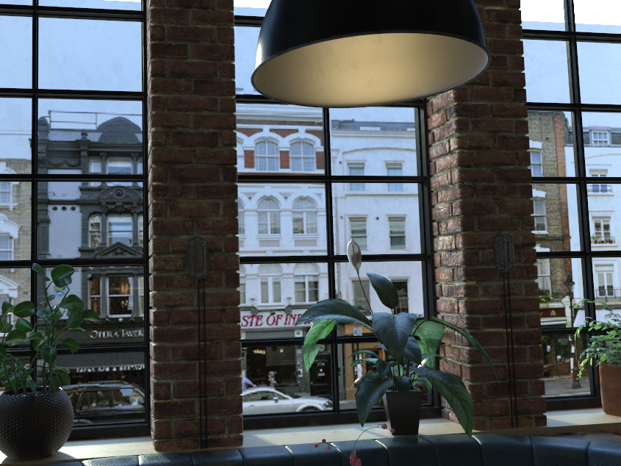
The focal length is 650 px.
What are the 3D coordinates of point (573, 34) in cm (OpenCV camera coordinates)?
(121, -92, 318)

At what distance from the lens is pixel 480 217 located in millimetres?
2670

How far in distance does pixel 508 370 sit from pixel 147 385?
1.41 meters

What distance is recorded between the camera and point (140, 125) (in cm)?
259

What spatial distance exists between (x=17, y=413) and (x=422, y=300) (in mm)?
1696

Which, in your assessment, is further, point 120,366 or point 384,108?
point 384,108

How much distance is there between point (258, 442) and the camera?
237cm

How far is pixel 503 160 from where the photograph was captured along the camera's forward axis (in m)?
2.72

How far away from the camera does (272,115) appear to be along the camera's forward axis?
2.76 metres

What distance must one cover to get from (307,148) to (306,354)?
0.87 m

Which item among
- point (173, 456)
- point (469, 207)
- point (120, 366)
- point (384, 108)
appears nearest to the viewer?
point (173, 456)

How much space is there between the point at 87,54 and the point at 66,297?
1.00 meters

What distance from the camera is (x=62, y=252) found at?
2.46 m

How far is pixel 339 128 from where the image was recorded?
2.84 metres

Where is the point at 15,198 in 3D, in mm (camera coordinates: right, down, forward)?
(-1155, -134, 2427)

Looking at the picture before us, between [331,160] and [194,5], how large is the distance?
87 centimetres

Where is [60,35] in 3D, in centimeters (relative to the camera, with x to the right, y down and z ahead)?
(-102, -80, 253)

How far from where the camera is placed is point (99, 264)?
2469 millimetres

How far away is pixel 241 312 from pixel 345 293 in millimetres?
457

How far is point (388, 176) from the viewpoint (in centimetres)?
285

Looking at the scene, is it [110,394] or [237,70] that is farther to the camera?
[237,70]

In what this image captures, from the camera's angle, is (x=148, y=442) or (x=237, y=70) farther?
(x=237, y=70)

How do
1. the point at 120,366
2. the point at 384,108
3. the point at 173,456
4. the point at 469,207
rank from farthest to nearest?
the point at 384,108 → the point at 469,207 → the point at 120,366 → the point at 173,456
